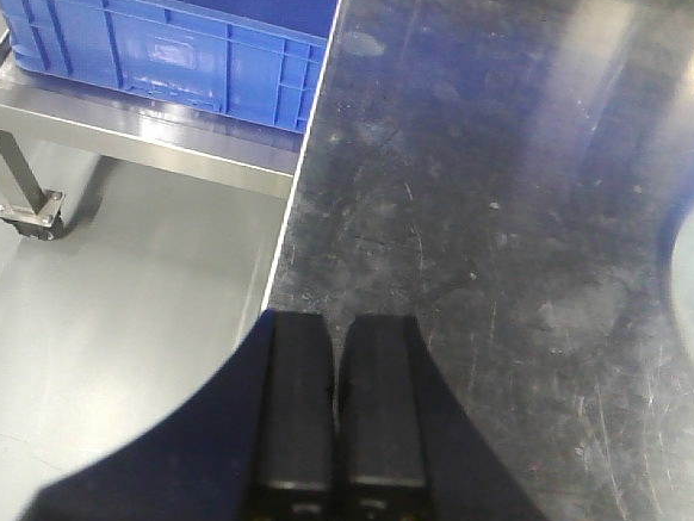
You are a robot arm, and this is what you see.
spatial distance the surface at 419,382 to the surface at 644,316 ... 0.21 meters
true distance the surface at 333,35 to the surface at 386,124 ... 0.06 meters
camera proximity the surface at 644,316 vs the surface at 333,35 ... The surface at 644,316
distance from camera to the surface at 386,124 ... 0.29 meters
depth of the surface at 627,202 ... 0.30 meters
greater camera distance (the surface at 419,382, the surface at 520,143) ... The surface at 520,143
